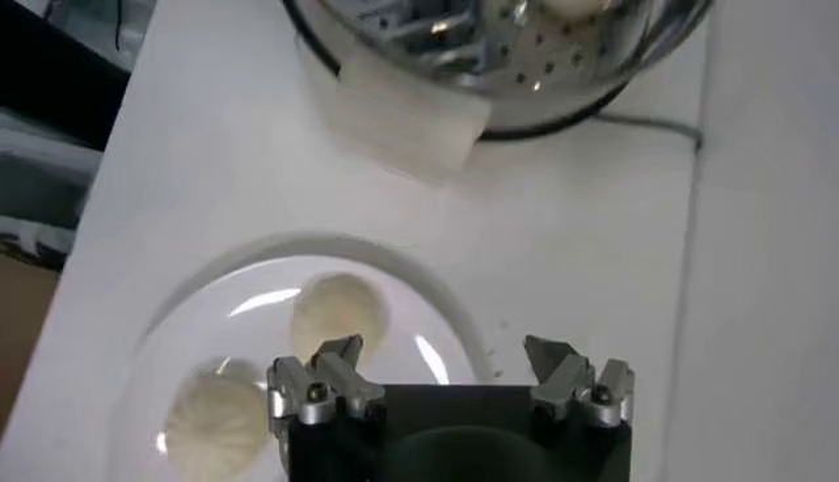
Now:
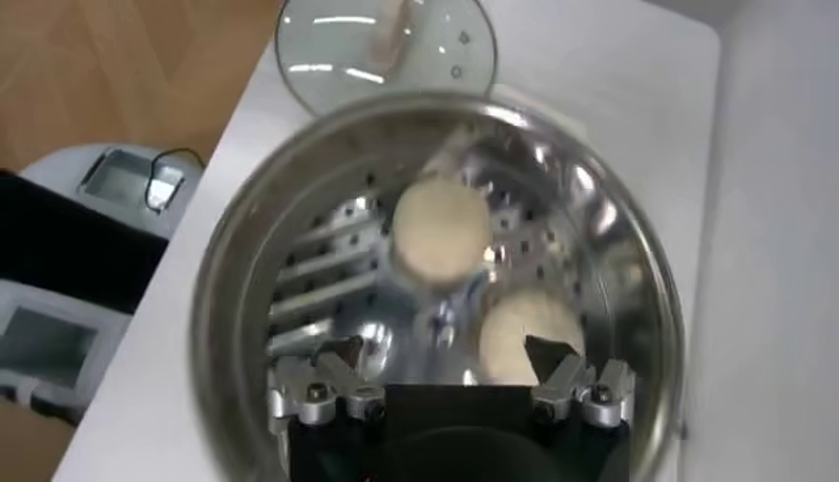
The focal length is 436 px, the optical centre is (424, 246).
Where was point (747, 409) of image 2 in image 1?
[764, 93]
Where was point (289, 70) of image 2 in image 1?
out of view
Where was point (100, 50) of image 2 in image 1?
out of view
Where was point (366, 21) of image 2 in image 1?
out of view
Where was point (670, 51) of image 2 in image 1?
out of view
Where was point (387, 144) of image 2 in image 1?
out of view
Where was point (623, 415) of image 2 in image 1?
on the gripper
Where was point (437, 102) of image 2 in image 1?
out of view
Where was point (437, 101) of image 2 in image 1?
out of view
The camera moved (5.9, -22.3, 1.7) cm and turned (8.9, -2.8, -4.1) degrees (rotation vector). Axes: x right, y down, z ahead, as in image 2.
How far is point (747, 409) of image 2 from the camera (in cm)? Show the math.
Match in image 1: (764, 93)
Lens distortion: small
With the camera's turn undone = (764, 93) rotated by (-8.9, 2.8, 4.1) degrees = (794, 186)
Shift in y = 186 - 409 = -223 px
Pixels from centre = 186 - 246 = -60 px
Depth = (focal length * move down - pixels from centre * move ahead) / shift = (436 * (-22.3) - (-60) * 1.7) / (-223) = (-9722.8 - (-102)) / (-223) = -9620.8 / (-223) = 43.1 cm
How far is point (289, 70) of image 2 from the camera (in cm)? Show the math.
Match in image 1: out of view, so can't triangulate
Depth ≈ 52.4 cm
